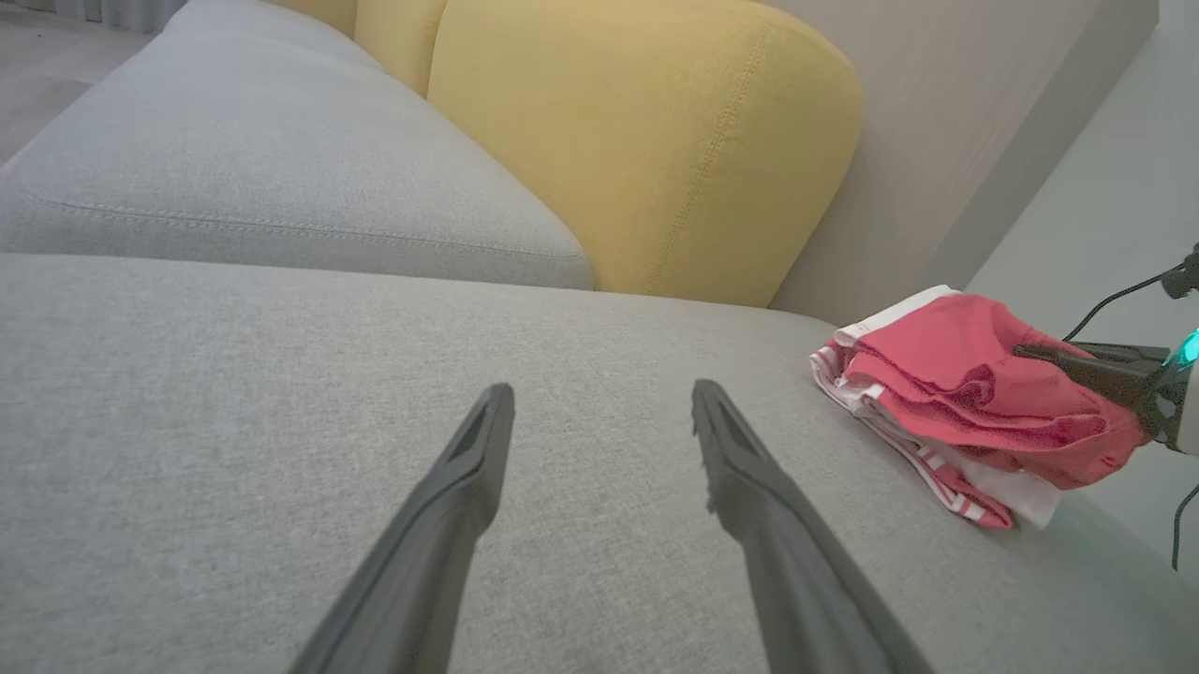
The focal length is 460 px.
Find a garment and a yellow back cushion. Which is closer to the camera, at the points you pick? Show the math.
Garment: at (1005, 433), depth ≈ 25.5 cm
Yellow back cushion: at (663, 109), depth ≈ 56.1 cm
Compare the depths: 25.5 < 56.1
Answer: garment
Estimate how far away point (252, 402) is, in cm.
16.5
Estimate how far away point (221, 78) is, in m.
0.58
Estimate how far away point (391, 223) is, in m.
0.45
